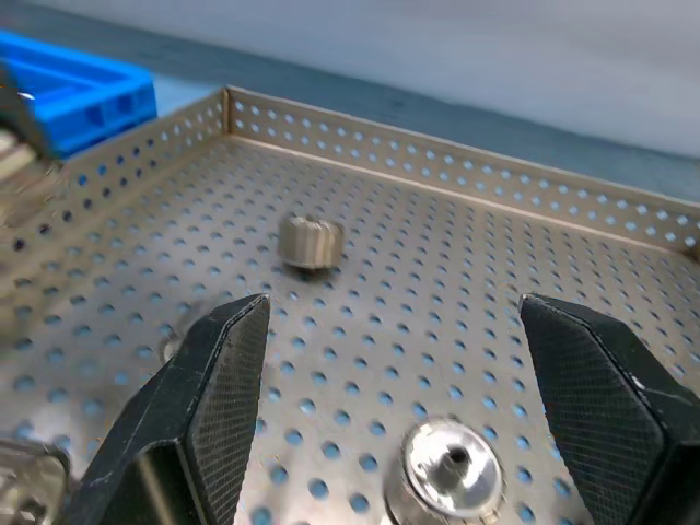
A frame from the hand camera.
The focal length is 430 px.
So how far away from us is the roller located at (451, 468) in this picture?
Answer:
Maybe 14.0 cm.
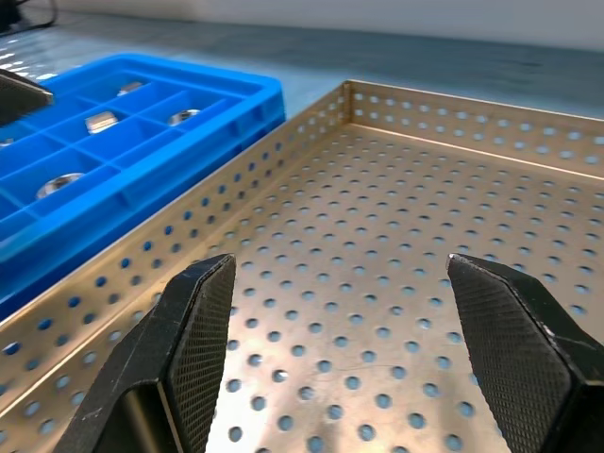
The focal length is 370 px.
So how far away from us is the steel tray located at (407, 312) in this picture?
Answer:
Maybe 19.2 cm.
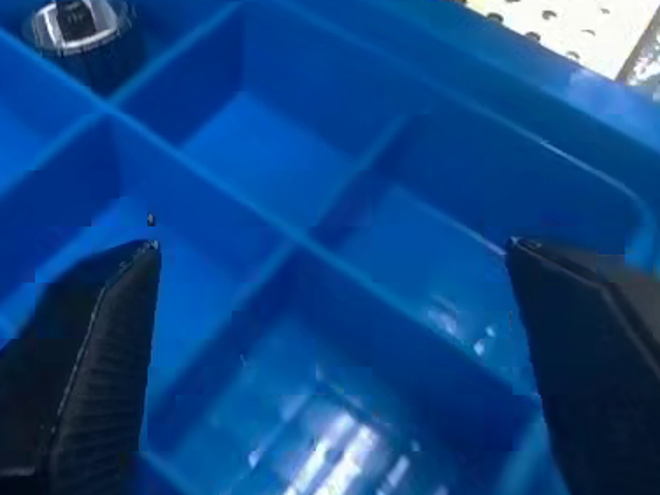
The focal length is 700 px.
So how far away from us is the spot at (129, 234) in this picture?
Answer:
Maybe 17.5 cm.
